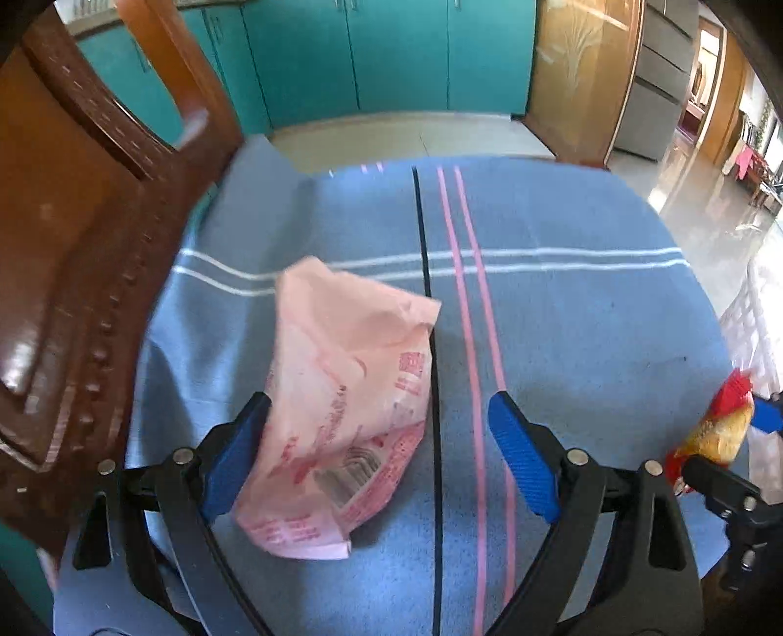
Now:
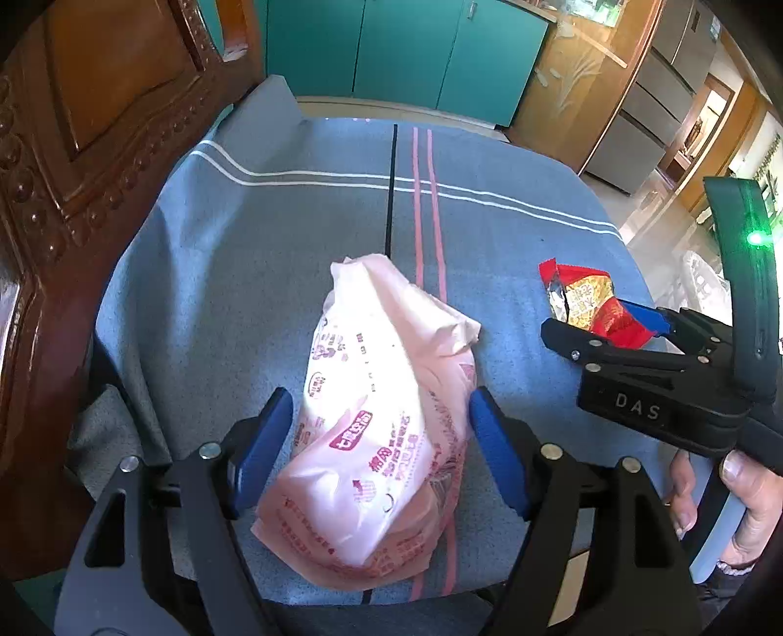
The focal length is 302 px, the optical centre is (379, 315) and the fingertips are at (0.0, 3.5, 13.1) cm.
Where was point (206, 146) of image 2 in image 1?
[188, 258]
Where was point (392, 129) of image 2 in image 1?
[411, 177]
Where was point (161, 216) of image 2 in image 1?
[161, 354]
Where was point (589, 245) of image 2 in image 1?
[660, 291]
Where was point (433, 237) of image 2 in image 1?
[489, 343]
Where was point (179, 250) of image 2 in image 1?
[190, 401]
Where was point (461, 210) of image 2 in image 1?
[517, 289]
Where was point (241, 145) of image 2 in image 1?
[232, 242]
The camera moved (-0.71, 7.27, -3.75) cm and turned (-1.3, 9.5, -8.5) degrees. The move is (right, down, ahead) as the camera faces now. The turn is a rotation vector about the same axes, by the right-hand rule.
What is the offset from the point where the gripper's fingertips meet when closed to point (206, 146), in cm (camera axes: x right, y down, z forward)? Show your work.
In image 1: (188, 258)
Lens distortion: too large to triangulate
Depth ≈ 18.3 cm
Right of the camera ≈ -13.8 cm
Down from the camera ≈ -13.5 cm
Offset = (right, down, depth) − fingertips = (-13.8, -13.5, 18.3) − (0.0, 3.5, 13.1) = (-13.8, -17.0, 5.2) cm
If I closed now, would that point be between the fingertips? no
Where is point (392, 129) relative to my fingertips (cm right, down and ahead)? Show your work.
In image 1: (411, 177)
Lens distortion: too large to triangulate
Depth ≈ 26.7 cm
Right of the camera ≈ 1.3 cm
Down from the camera ≈ -19.1 cm
Offset = (right, down, depth) − fingertips = (1.3, -19.1, 26.7) − (0.0, 3.5, 13.1) = (1.3, -22.6, 13.6) cm
If I closed now, would that point be between the fingertips? no
